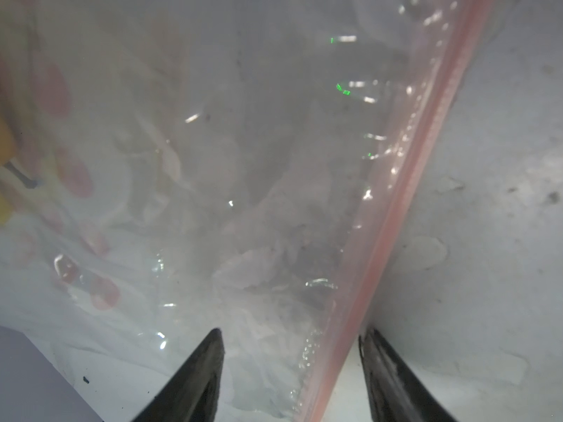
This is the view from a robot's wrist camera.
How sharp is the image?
The image looks somewhat soft and grainy, with bright glare spots on the plastic.
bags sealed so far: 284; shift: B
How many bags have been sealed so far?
So far, 284 bags have been sealed.
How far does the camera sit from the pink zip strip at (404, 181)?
About 0.070 m.
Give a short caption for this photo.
A gripper reaches toward the pink edge of a clear plastic bag on a pale surface.
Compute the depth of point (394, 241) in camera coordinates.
About 0.080 m.
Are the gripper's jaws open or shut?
The gripper's jaws are open, with a gap between the tips.
